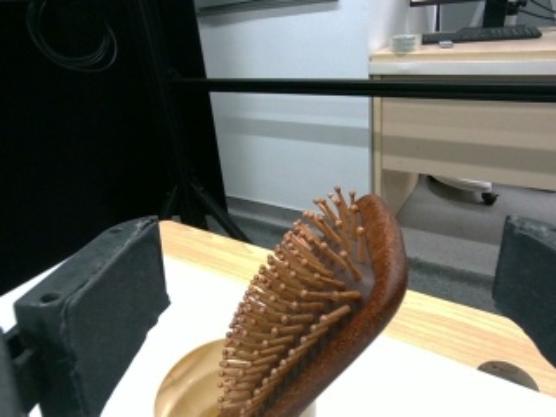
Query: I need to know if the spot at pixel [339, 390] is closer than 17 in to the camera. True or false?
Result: true
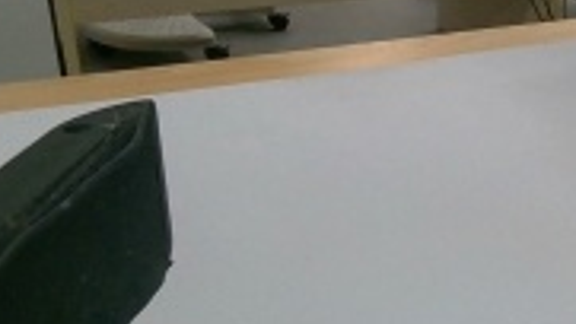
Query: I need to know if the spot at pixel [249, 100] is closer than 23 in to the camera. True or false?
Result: true
